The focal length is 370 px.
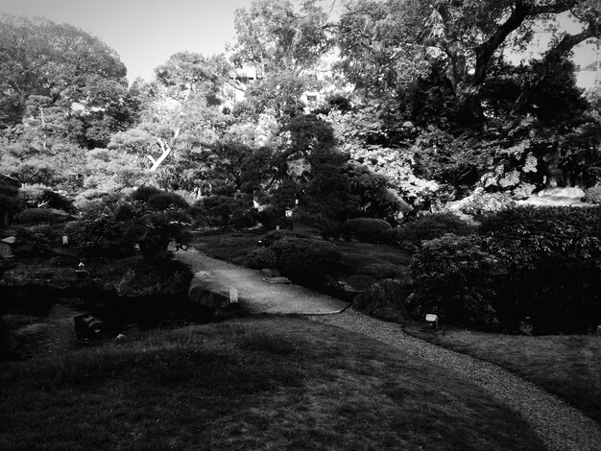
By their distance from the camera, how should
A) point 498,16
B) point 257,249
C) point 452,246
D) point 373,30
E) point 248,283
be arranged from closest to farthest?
1. point 452,246
2. point 248,283
3. point 257,249
4. point 498,16
5. point 373,30

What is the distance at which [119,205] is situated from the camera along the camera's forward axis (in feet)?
49.0

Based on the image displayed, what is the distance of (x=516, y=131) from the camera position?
2122 cm

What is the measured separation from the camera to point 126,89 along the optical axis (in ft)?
123

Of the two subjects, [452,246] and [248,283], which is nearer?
[452,246]

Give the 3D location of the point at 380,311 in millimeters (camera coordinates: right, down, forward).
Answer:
(2219, 2379, 10352)

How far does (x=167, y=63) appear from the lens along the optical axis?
1380 inches

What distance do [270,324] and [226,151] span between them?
1988cm

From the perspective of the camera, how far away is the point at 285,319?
32.2ft

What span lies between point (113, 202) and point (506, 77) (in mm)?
24748

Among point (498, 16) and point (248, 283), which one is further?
point (498, 16)

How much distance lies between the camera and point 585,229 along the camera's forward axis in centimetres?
1166

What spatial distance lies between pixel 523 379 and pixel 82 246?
1614cm

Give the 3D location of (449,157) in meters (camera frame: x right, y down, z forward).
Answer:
(9.02, -4.09, 22.59)

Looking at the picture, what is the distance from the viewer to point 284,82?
28516mm

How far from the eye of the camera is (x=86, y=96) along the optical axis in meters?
36.3

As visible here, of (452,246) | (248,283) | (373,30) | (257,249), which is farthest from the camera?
(373,30)

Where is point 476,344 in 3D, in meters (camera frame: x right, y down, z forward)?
(3.88, 2.61, 8.23)

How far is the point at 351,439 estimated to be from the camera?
13.9 ft

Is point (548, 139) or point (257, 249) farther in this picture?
point (548, 139)

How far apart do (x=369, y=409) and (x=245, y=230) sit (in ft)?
62.8

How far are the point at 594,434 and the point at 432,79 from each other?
2420 cm

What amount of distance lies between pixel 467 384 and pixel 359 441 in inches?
124
